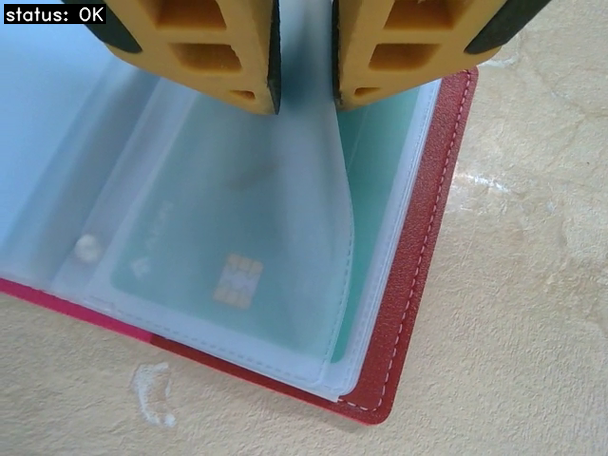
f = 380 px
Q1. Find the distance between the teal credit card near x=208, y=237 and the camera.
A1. Around 3.7 inches.

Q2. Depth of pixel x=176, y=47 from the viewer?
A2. Around 2.6 inches.

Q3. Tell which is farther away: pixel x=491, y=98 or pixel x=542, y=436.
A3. Pixel x=491, y=98.

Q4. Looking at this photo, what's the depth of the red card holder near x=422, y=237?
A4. Around 4.0 inches.

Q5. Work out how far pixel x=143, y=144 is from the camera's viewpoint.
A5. Around 3.9 inches.

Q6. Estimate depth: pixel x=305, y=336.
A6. Around 3.6 inches.

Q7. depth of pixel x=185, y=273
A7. Around 3.6 inches.

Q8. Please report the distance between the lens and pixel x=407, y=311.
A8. Around 3.8 inches.

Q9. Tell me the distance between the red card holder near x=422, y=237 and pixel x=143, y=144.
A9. Around 3.1 inches.

